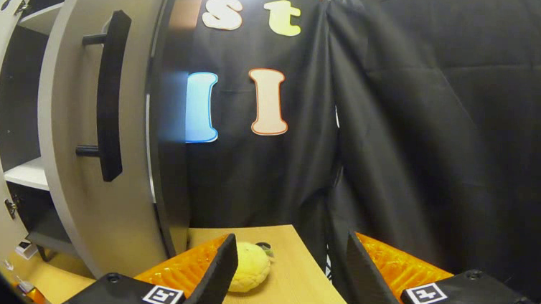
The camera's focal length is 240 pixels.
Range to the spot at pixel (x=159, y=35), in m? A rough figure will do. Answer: 0.28 m
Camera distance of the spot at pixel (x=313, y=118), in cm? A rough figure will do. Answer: 101 cm
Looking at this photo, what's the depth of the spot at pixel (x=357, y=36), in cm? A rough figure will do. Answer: 83 cm
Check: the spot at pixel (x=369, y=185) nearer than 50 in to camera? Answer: Yes
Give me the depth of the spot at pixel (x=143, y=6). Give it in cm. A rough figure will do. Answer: 21 cm
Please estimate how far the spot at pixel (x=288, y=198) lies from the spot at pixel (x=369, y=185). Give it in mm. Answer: 372 mm
